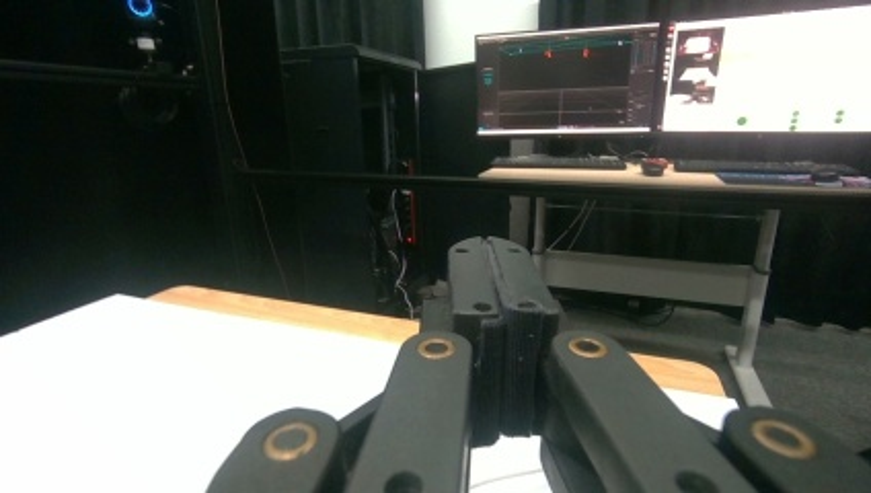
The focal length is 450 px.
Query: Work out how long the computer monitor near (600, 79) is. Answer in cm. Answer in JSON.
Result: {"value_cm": 61.9}
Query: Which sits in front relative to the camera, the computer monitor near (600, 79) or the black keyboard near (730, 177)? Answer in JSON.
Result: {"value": "black keyboard"}
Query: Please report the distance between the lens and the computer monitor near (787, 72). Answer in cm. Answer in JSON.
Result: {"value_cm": 133.6}
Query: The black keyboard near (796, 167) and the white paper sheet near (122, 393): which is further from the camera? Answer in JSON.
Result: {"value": "black keyboard"}
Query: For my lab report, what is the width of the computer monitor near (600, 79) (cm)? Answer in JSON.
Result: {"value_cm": 36.0}
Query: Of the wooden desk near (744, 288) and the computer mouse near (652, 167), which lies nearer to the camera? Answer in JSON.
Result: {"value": "computer mouse"}
